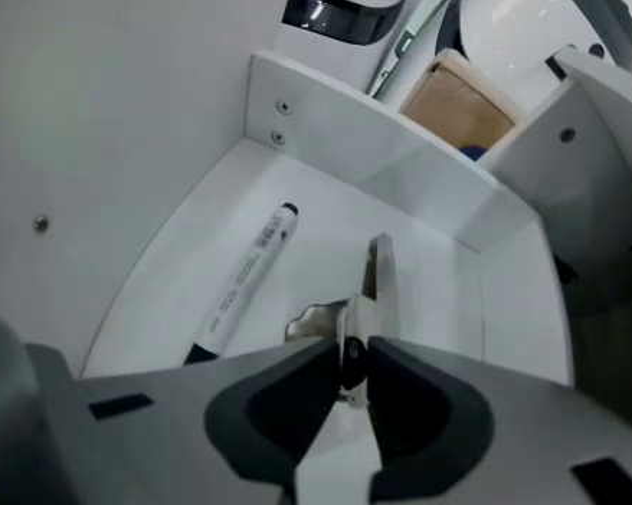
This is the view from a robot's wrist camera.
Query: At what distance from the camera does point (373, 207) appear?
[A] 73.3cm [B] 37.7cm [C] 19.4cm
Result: C
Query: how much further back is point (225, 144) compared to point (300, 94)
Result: 3.0cm
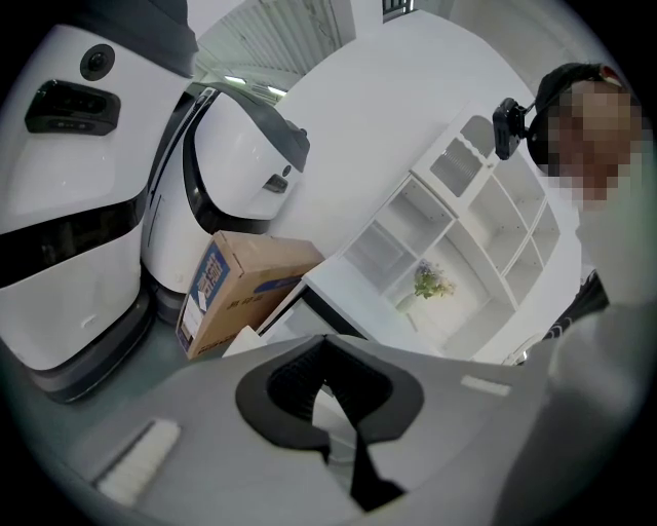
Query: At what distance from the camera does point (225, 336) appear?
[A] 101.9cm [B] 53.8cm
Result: B
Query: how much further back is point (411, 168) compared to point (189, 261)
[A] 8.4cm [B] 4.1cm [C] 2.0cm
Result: A
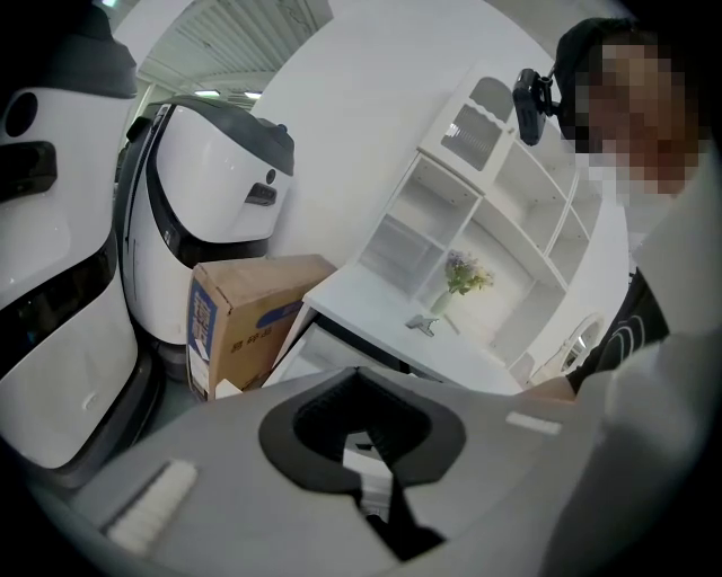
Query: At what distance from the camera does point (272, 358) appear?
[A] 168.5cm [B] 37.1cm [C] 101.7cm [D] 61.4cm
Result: D
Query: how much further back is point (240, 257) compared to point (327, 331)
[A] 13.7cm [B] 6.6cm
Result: A
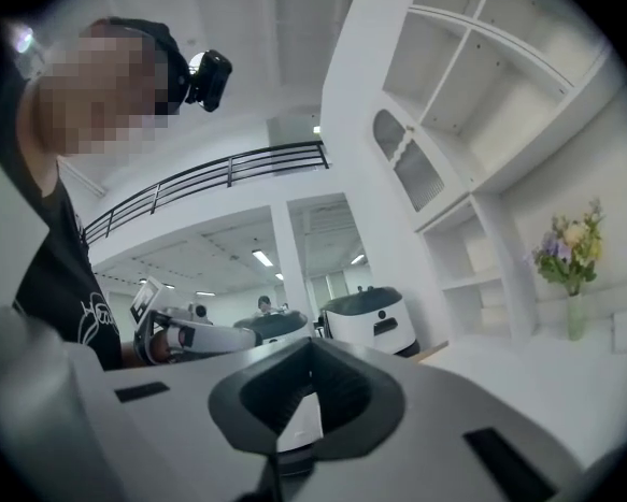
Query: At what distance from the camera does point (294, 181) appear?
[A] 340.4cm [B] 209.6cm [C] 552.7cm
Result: B
